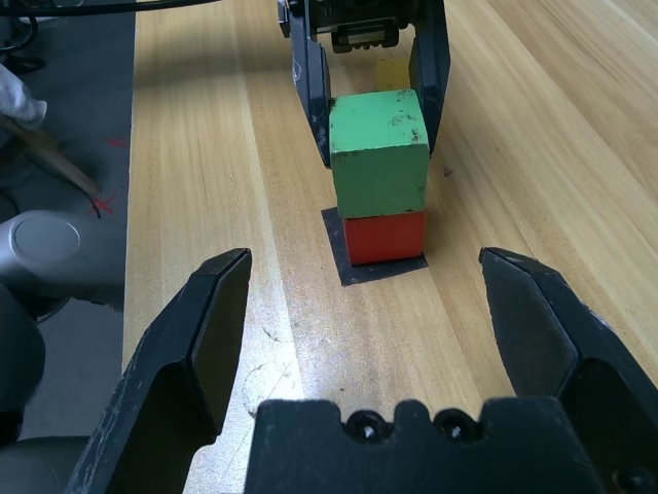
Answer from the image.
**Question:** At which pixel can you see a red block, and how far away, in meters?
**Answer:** (382, 235), 0.20 meters

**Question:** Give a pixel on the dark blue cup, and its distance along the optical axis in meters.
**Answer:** I don't see a dark blue cup.

